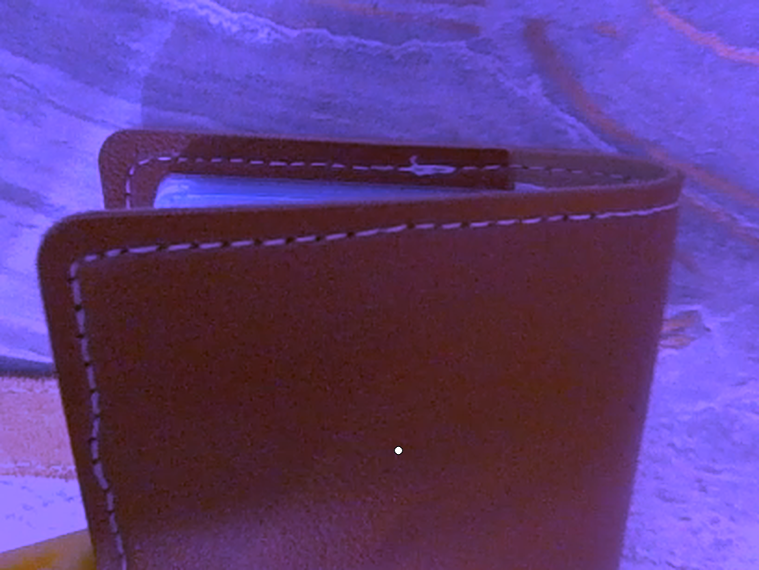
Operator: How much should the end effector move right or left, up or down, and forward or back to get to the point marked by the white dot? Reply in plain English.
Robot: Estimate: 0.7 centimeters left, 2.2 centimeters up and 0.6 centimeters back.
